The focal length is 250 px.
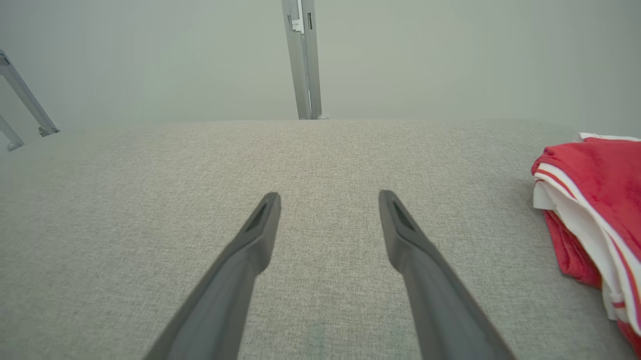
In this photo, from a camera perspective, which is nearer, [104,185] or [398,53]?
[104,185]

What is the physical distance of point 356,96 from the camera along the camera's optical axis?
2.341ft

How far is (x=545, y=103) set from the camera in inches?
25.22

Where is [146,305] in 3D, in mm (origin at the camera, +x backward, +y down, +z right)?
(-178, 94, -126)

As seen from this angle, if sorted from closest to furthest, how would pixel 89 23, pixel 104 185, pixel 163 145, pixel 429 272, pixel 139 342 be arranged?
pixel 429 272
pixel 139 342
pixel 104 185
pixel 163 145
pixel 89 23

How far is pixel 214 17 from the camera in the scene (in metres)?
0.636

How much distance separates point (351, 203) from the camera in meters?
0.241

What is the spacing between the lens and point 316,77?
699 millimetres

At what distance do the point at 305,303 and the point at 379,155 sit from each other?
196 mm

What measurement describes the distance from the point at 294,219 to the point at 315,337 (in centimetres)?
9.9

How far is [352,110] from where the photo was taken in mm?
743

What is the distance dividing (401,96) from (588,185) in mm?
559

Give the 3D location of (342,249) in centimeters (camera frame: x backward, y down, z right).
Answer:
(-20.2, 5.8, 1.9)

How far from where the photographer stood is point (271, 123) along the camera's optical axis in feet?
1.442

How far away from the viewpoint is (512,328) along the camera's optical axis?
150 mm

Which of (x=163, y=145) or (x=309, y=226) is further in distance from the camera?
(x=163, y=145)

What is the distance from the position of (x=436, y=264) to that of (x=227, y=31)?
76.6 centimetres

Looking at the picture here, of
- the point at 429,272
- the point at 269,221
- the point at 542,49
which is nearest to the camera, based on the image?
the point at 429,272

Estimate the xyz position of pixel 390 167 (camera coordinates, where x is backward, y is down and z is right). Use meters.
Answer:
(-0.284, -0.011, 0.083)

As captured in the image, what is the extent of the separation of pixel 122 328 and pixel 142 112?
891 millimetres

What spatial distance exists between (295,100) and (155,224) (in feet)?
1.893

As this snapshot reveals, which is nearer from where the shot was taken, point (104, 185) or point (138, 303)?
point (138, 303)

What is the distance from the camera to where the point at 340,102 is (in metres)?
0.734
